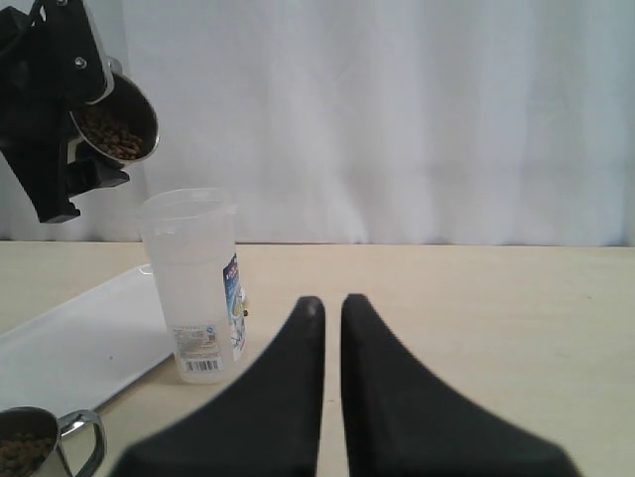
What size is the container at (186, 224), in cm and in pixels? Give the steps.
Actual span ~ 17.5 cm
Edge pixels: (184, 190), (200, 383)
Apparent span = sqrt((200 - 184)**2 + (383 - 190)**2) = 194 px
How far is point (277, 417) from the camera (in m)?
0.065
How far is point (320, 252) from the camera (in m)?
0.695
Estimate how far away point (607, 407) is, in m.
0.392
